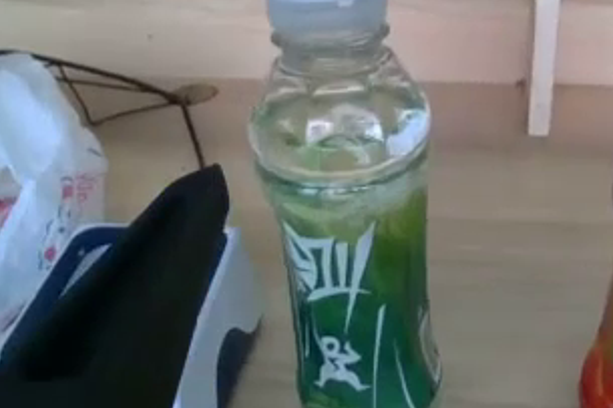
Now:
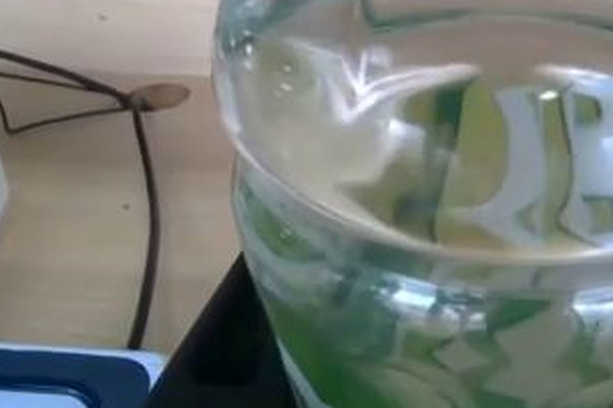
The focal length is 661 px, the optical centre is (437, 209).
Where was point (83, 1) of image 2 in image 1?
[136, 25]
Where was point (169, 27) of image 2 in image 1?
[200, 42]
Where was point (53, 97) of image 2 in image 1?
[120, 97]
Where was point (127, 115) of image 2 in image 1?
[177, 108]
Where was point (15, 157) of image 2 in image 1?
[106, 141]
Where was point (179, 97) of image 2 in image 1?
[210, 94]
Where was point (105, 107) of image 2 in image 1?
[157, 103]
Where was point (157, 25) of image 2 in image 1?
[191, 41]
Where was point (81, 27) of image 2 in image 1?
[135, 44]
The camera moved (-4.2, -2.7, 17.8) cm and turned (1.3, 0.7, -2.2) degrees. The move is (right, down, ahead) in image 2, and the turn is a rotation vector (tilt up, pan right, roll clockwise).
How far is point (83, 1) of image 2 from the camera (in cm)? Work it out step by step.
Same point in image 1: (136, 25)
Lens distortion: small
Without the rotation = (136, 25) rotated by (-1.3, -0.7, 2.2) degrees = (135, 29)
Parallax in x = 135 - 83 = 52 px
Pixels from centre = 135 - 437 = -302 px
Depth = (focal length * move right - pixels from centre * move ahead) / parallax = (661 * (-4.2) - (-302) * 17.8) / 52 = (-2776.2 - (-5375.6)) / 52 = 2599.4 / 52 = 50.0 cm
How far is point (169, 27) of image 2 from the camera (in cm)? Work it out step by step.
Same point in image 1: (200, 42)
Lens distortion: small
Without the rotation = (200, 42) rotated by (-1.3, -0.7, 2.2) degrees = (199, 48)
Parallax in x = 199 - 169 = 30 px
Pixels from centre = 199 - 437 = -238 px
Depth = (focal length * move right - pixels from centre * move ahead) / parallax = (661 * (-4.2) - (-238) * 17.8) / 30 = (-2776.2 - (-4236.4)) / 30 = 1460.2 / 30 = 48.7 cm
